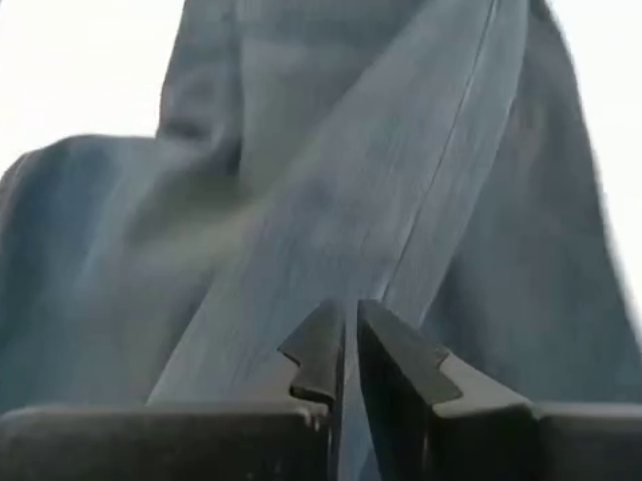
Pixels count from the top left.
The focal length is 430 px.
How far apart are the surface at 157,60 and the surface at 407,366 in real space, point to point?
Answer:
approximately 32.6 centimetres
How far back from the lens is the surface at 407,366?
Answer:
approximately 7.0 centimetres
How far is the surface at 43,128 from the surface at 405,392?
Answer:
approximately 31.8 centimetres
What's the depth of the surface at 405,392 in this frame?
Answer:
approximately 6.8 centimetres
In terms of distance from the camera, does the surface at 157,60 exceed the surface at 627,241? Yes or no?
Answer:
yes
